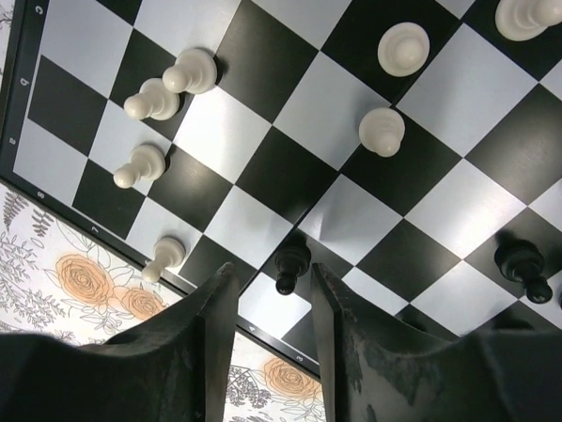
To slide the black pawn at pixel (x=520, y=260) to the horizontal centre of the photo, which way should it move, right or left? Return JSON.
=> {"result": "left"}
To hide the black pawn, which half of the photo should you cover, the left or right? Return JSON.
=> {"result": "right"}
